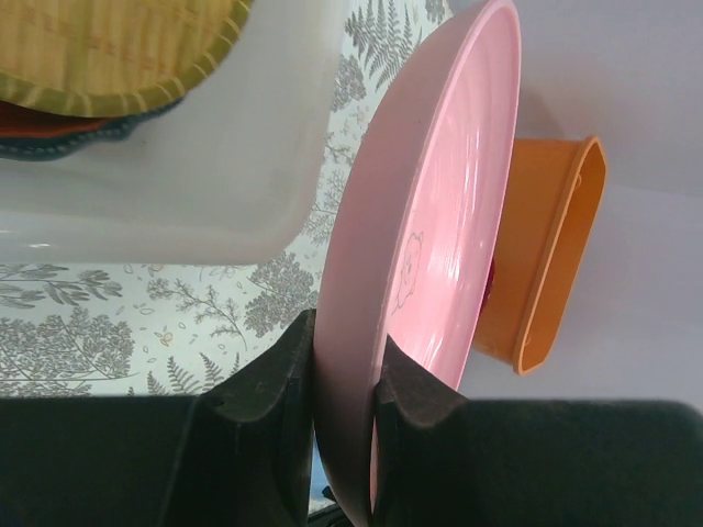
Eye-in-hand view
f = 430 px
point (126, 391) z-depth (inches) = 13.0
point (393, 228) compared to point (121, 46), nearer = point (393, 228)
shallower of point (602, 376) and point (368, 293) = point (368, 293)
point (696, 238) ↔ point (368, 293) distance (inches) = 37.4
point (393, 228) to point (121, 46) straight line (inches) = 6.7
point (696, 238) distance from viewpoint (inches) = 30.8
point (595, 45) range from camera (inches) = 20.5
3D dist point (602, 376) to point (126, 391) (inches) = 32.9
